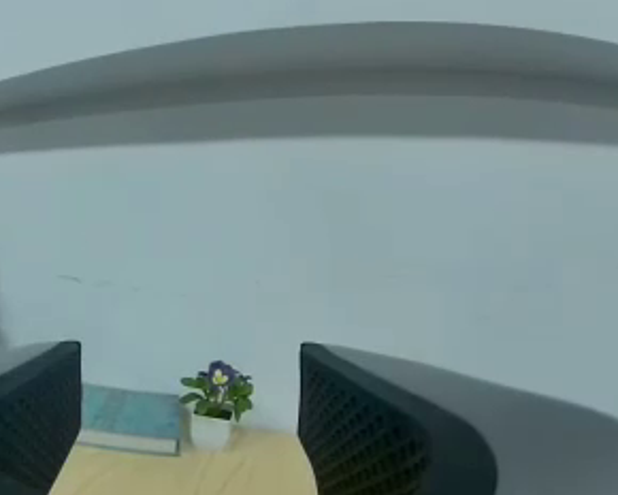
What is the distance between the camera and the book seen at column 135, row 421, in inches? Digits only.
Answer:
18.8
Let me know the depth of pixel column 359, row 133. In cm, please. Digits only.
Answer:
66.9
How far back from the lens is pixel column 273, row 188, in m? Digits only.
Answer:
0.658
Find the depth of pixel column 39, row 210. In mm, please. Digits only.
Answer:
640
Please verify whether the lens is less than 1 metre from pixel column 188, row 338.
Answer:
yep
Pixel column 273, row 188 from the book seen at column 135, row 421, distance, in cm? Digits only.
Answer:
51.0
